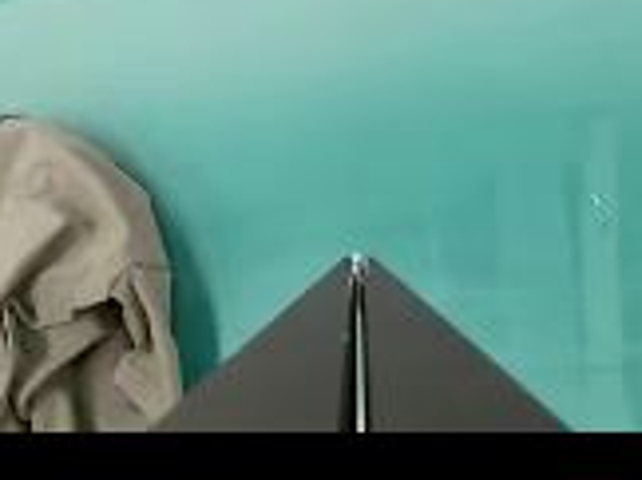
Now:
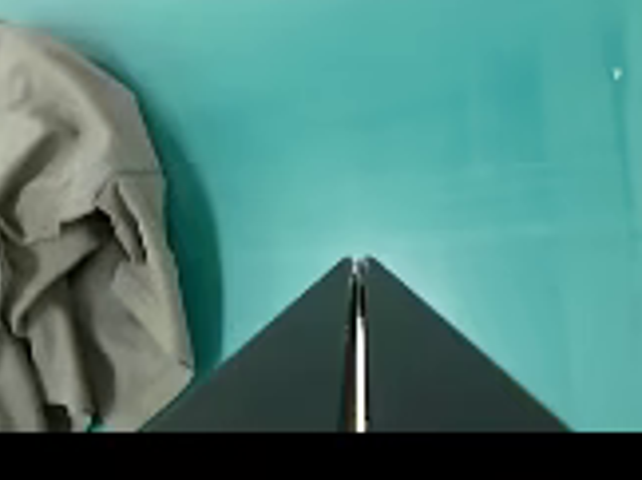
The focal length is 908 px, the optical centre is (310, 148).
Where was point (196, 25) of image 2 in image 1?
[212, 135]
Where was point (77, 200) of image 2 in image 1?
[92, 288]
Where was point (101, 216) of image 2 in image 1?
[113, 304]
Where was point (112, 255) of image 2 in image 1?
[118, 344]
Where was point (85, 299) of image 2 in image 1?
[88, 385]
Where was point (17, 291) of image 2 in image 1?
[26, 373]
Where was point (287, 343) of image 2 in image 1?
on the gripper
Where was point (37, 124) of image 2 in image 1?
[57, 216]
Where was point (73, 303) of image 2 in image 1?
[76, 389]
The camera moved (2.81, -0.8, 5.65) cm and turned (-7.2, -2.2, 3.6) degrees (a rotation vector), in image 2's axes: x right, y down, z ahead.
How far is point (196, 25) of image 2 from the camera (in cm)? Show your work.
Match in image 1: (212, 135)
Lens distortion: small
With the camera's turn undone = (212, 135) rotated by (7.2, 2.2, -3.6) degrees = (242, 26)
Parallax in x = 242 - 196 = 46 px
Pixels from centre = 242 - 310 = -68 px
Depth = (focal length * move right - pixels from centre * move ahead) / parallax = (908 * 2.81 - (-68) * 5.65) / 46 = (2551.48 - (-384.2)) / 46 = 2935.68 / 46 = 63.8 cm
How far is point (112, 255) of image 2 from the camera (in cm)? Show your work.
Match in image 1: (118, 344)
Lens distortion: small
With the camera's turn undone = (118, 344) rotated by (7.2, 2.2, -3.6) degrees = (166, 236)
Parallax in x = 166 - 112 = 54 px
Pixels from centre = 166 - 310 = -144 px
Depth = (focal length * move right - pixels from centre * move ahead) / parallax = (908 * 2.81 - (-144) * 5.65) / 54 = (2551.48 - (-813.6)) / 54 = 3365.08 / 54 = 62.3 cm
